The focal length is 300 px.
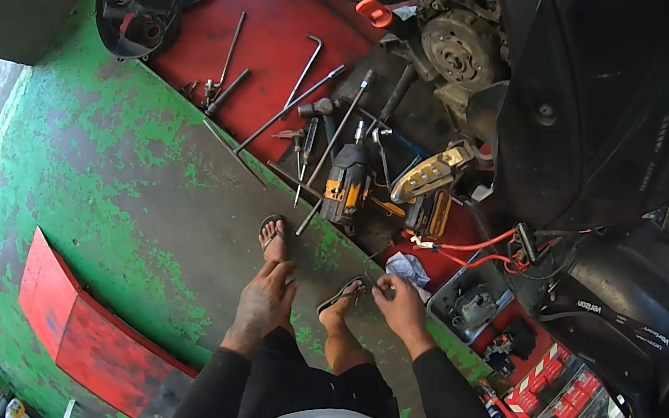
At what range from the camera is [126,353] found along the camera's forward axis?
95.8 centimetres

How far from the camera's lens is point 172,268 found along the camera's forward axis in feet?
3.60

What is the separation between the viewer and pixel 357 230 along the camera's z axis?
691mm

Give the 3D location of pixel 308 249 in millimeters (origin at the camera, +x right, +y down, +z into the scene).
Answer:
(-105, 165, 1214)

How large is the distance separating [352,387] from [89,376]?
137.3 cm

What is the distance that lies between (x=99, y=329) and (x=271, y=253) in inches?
33.99

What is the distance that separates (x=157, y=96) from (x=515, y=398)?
2549 millimetres

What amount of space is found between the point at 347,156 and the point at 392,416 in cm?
52.5

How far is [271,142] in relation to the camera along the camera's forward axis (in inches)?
23.84

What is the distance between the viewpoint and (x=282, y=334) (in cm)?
64.3

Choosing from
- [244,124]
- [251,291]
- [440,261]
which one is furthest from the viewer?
[440,261]

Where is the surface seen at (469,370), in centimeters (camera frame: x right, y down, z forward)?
(90.4, 103.7, 160.5)

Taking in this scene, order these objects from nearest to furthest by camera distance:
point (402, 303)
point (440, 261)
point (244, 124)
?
point (402, 303)
point (244, 124)
point (440, 261)

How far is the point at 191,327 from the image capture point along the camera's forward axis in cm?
117.6

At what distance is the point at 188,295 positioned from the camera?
1138mm

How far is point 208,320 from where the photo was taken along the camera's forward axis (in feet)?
3.87

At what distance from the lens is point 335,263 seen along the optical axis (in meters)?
1.26

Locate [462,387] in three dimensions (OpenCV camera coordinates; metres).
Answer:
(0.210, 0.280, 0.384)

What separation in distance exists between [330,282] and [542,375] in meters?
1.55

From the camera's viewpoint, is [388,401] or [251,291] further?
[388,401]

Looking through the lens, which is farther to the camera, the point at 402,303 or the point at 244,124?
the point at 244,124

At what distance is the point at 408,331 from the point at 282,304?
8.99 inches
